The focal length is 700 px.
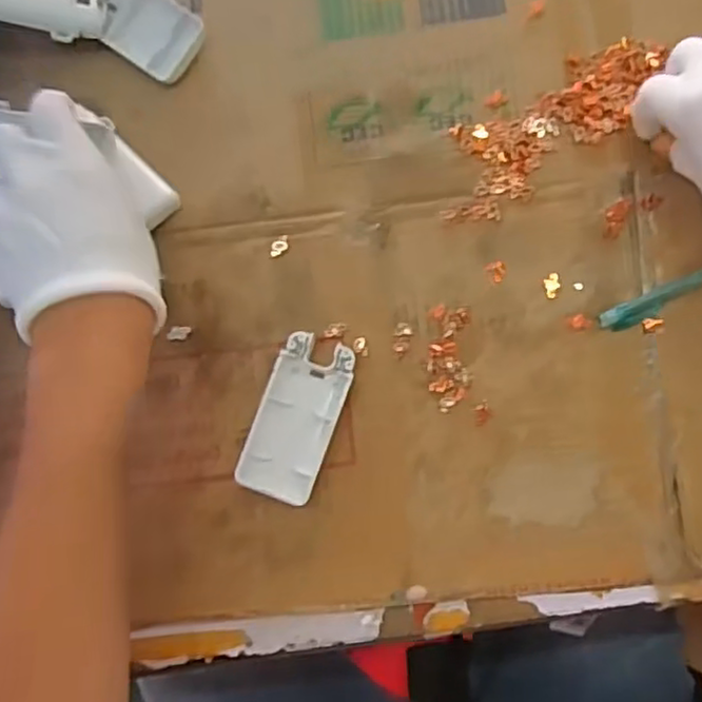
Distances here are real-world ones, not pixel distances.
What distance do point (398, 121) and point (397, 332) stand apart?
12.9cm

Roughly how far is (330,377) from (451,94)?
187 millimetres

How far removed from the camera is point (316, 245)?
42.9 cm

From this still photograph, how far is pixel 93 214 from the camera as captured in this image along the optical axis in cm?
34.7

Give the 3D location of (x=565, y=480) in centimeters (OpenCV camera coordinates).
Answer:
(12.4, 7.5, 39.6)

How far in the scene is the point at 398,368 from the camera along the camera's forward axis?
416mm

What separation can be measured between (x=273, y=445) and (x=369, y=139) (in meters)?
0.193

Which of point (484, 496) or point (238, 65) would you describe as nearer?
point (484, 496)

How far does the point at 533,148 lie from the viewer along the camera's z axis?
416mm

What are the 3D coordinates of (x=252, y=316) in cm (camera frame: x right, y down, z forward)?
(-5.9, -2.0, 42.9)

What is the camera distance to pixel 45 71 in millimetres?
447

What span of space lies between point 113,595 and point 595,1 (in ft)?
1.416

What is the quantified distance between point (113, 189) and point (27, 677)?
22.9 cm

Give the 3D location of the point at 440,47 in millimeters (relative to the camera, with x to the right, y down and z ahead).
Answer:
(55, -185, 433)

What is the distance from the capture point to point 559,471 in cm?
39.7

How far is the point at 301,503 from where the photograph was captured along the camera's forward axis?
1.326ft

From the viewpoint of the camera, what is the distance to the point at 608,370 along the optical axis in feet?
1.310

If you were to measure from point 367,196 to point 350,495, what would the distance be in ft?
0.591

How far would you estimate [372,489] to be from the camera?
16.09 inches
